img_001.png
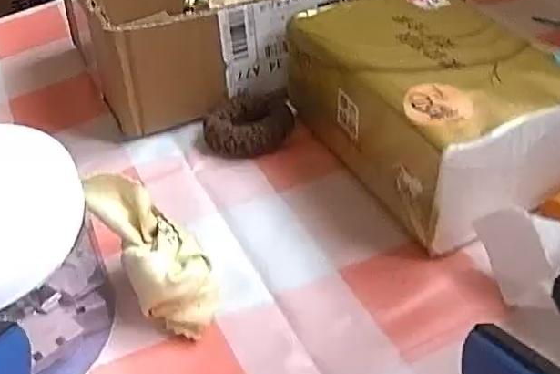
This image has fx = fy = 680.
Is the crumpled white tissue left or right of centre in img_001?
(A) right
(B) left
(A) right
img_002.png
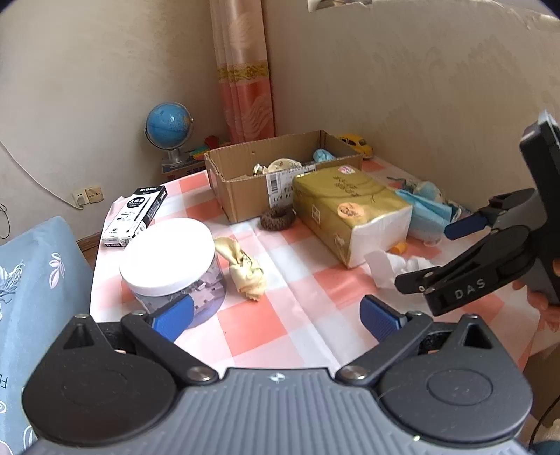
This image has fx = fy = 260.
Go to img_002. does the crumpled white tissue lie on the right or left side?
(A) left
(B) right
(B) right
